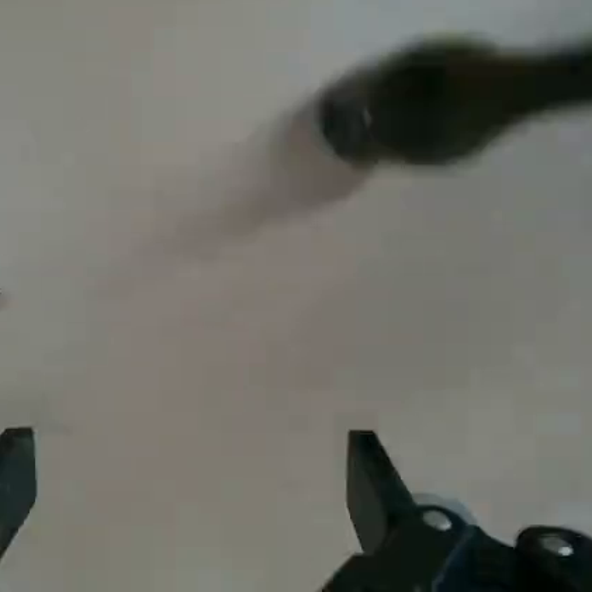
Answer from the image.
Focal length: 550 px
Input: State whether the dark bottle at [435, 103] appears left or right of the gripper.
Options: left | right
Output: right
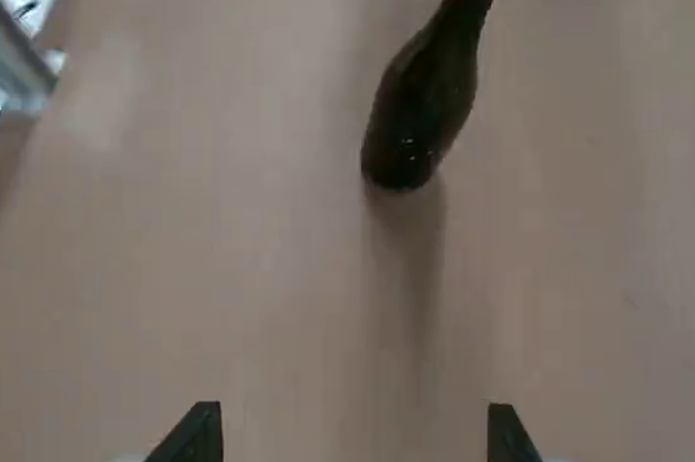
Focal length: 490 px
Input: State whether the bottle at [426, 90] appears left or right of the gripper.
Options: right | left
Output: right
